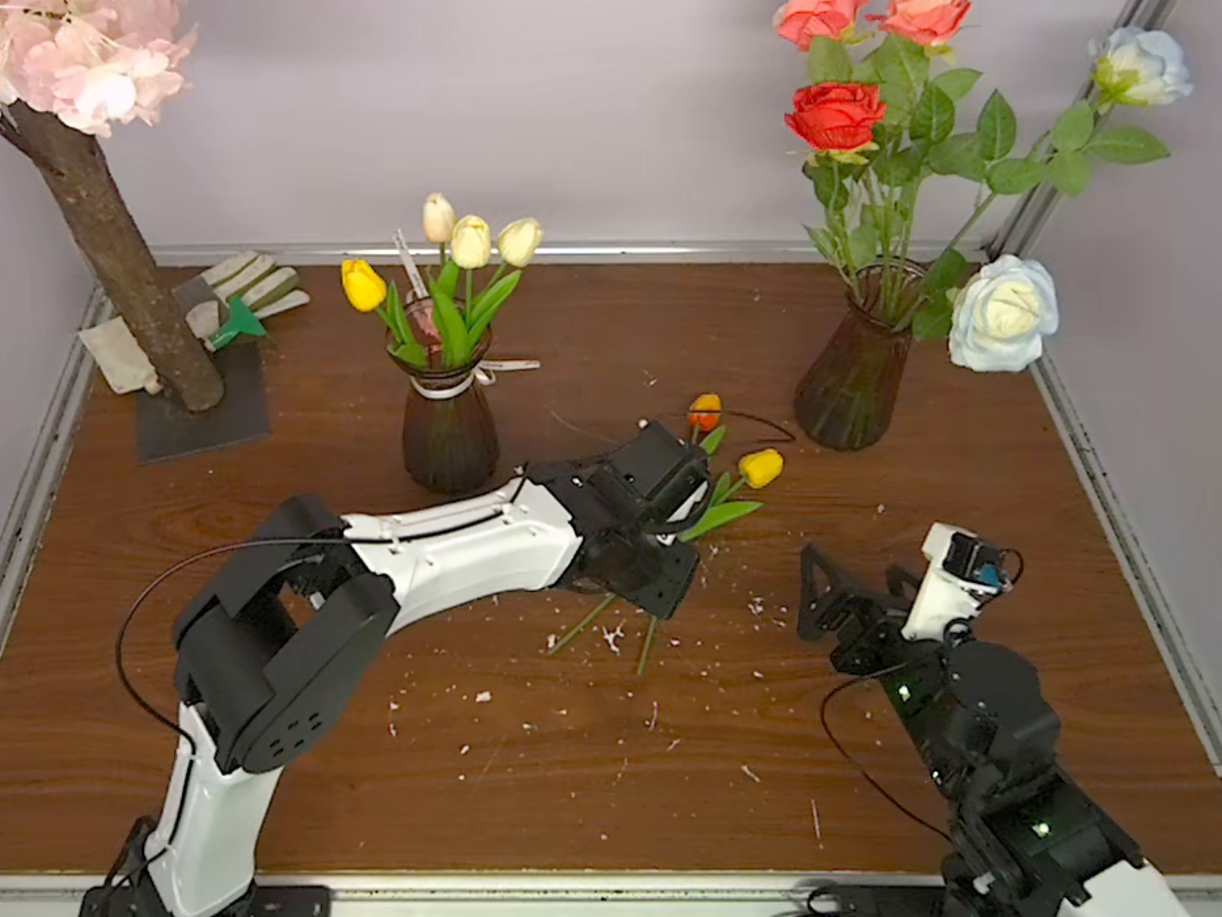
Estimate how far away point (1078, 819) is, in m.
0.614
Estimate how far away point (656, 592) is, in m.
0.806
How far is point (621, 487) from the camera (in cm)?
72.3
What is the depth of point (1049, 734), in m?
0.611
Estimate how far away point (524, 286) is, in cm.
85.3
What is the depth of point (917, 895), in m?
0.764
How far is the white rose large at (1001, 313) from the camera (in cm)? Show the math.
Opposite edges: (1001, 254), (1001, 372)
True span ≈ 8.9 cm
Span in the image = 372 - 254 = 118 px
Focal length ≈ 950 px
Distance from the camera = focal length × true span / span in the image = 950 × 8.9 / 118 = 71.7 cm
